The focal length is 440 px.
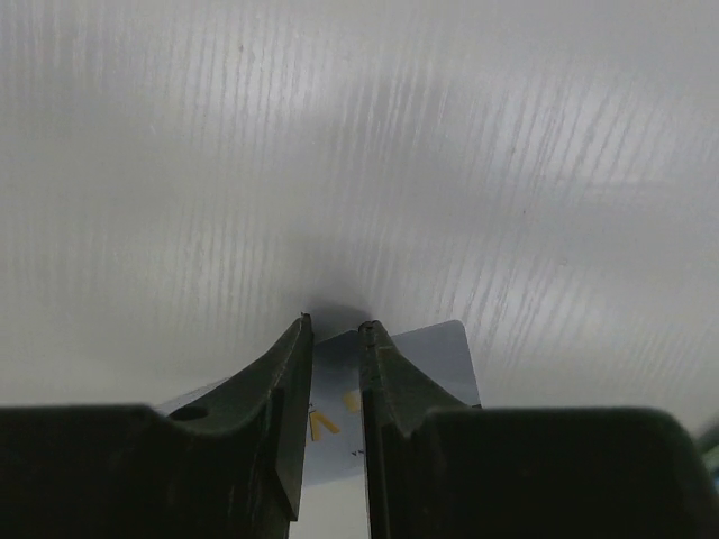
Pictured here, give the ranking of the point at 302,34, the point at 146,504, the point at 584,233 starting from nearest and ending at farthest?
1. the point at 146,504
2. the point at 302,34
3. the point at 584,233

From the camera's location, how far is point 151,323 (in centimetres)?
14.7

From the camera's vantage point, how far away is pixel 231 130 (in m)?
0.129

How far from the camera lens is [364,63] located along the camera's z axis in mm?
124

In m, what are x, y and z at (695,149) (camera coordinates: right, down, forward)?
(0.103, -0.039, 0.135)

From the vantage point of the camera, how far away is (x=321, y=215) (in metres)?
0.137

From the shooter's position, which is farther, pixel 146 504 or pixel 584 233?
pixel 584 233

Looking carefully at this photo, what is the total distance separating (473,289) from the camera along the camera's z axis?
5.77 inches

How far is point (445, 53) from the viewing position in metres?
0.124

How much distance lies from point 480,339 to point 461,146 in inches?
2.57

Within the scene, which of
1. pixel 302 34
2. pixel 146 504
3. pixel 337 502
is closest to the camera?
pixel 146 504

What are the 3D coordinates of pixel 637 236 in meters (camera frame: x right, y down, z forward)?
(0.090, -0.013, 0.143)

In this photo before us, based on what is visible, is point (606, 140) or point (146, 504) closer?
point (146, 504)

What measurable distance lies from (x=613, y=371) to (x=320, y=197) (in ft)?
0.399

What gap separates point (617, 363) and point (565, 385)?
20 millimetres

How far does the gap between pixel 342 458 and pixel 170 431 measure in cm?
13.7

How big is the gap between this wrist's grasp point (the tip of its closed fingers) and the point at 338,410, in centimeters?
3.1

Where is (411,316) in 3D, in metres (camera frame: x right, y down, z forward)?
(0.017, 0.014, 0.149)

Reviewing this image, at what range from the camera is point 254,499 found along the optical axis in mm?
60

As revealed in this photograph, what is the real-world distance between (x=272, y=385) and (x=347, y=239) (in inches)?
2.47

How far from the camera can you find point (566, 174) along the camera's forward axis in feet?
0.445

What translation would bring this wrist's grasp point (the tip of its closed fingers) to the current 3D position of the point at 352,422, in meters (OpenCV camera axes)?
(0.003, 0.035, 0.010)

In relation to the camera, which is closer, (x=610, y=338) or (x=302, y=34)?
(x=302, y=34)

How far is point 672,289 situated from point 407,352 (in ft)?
0.306

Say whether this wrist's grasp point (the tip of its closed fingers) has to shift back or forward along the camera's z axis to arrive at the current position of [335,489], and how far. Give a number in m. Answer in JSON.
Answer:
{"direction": "forward", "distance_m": 0.021}

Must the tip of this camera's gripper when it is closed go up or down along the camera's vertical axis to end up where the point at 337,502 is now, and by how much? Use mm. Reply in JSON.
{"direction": "down", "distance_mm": 71}

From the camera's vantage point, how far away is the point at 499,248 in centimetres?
14.2
